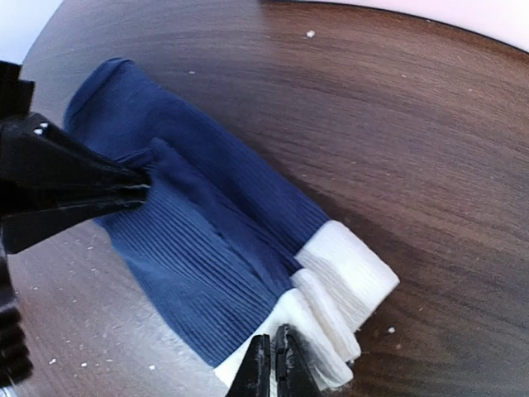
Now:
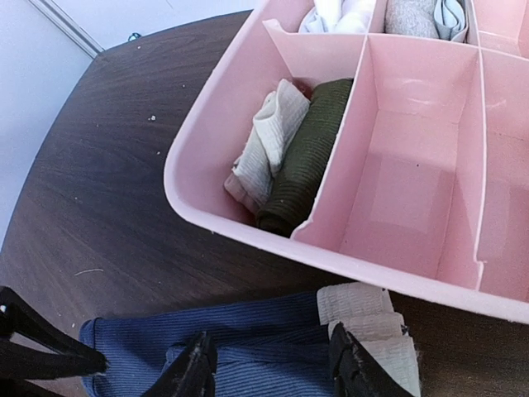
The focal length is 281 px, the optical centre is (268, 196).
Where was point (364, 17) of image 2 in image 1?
out of view
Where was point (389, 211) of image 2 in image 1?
out of view
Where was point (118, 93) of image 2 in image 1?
out of view
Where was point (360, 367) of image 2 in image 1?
on the gripper
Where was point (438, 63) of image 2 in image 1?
out of view
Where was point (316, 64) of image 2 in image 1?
out of view
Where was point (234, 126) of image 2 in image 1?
out of view
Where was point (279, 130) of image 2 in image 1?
out of view
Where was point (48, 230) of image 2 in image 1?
[37, 90]
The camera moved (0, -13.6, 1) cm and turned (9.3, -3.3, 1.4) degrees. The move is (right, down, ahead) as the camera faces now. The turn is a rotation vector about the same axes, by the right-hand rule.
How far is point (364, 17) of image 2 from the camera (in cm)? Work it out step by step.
In image 1: out of view, so can't triangulate
Depth by eye: about 14.2 cm
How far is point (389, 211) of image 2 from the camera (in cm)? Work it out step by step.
In image 1: out of view, so can't triangulate
Depth by eye: about 14.9 cm
